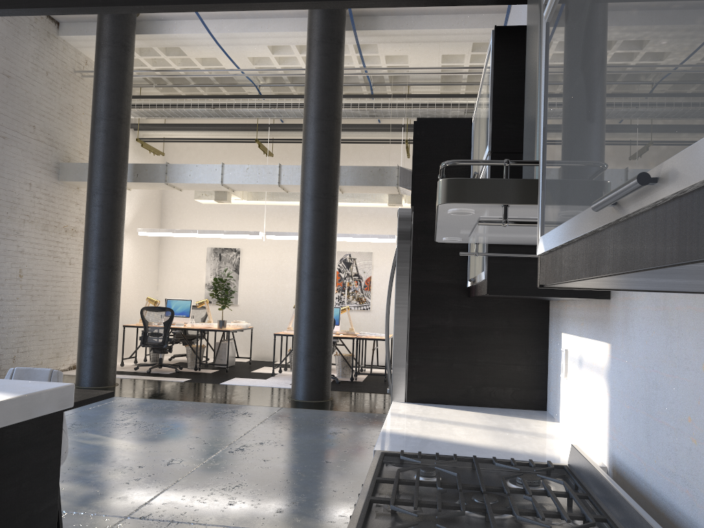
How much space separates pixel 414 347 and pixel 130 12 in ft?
5.68

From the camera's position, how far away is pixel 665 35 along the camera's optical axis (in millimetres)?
437

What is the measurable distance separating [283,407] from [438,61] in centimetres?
598

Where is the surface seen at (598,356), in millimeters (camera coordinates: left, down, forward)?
(-762, 257, 1885)

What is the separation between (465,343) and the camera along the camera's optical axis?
273 cm

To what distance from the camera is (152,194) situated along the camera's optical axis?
1269 centimetres

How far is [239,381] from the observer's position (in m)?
9.51

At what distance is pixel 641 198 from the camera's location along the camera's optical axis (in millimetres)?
468

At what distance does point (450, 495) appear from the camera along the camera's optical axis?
1524 mm

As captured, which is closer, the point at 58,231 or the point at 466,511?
the point at 466,511

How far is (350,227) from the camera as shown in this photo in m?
12.6

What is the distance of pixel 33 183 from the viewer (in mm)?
8905

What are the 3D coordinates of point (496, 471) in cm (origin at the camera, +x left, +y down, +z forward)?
(-42, 57, 176)

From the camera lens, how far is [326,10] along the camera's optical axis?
322 inches

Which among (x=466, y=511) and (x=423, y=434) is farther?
(x=423, y=434)

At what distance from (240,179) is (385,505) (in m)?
8.13

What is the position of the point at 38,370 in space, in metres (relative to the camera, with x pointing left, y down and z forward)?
(1.54, 0.47, 2.99)

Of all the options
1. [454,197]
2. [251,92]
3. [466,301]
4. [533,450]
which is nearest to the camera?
[454,197]

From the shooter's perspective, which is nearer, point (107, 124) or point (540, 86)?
point (540, 86)

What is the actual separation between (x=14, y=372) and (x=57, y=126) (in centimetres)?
758

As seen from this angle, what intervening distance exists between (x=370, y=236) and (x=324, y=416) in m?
4.56

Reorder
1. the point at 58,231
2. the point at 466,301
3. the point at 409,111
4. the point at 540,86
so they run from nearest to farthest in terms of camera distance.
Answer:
the point at 540,86
the point at 466,301
the point at 58,231
the point at 409,111

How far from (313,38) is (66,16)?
156 inches
